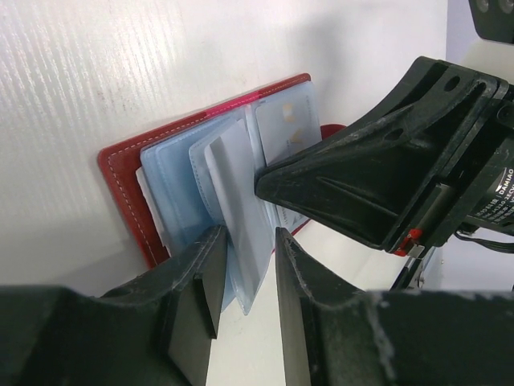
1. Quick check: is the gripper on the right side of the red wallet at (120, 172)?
yes
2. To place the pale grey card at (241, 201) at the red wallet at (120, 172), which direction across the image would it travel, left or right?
left
